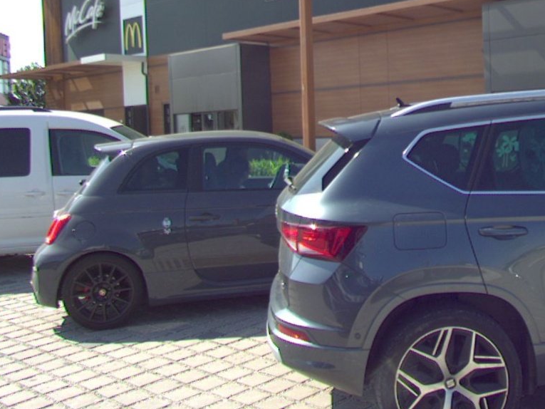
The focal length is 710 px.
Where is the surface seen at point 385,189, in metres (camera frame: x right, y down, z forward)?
(0.51, -0.07, 3.16)

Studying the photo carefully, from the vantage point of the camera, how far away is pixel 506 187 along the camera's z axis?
3076mm

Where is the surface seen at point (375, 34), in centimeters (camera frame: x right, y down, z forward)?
(268, -427, 1798)

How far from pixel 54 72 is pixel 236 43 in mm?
9609

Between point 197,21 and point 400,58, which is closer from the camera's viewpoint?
point 400,58

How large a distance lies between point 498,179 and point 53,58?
99.6ft

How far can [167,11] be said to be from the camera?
24.9 m

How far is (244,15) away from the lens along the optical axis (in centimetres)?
2180

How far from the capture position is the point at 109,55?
2801 cm

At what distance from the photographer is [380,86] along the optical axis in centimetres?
1801

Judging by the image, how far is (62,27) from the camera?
30488 millimetres

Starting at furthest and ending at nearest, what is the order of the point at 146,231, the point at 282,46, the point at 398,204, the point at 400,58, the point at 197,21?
the point at 197,21, the point at 282,46, the point at 400,58, the point at 146,231, the point at 398,204

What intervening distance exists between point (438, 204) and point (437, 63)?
1431cm

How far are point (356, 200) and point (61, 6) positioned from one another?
29.8 metres

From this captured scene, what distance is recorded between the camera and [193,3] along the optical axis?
2371 centimetres

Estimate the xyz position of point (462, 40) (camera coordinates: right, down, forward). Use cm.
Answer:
(444, -372, 1604)

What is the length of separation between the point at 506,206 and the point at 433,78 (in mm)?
14212

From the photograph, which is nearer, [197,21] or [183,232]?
[183,232]

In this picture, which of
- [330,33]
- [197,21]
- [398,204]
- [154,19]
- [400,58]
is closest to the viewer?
[398,204]

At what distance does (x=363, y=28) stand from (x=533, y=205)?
1576 cm

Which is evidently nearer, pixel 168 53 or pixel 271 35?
pixel 271 35

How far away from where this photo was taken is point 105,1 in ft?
91.1

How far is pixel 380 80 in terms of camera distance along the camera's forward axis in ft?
59.1
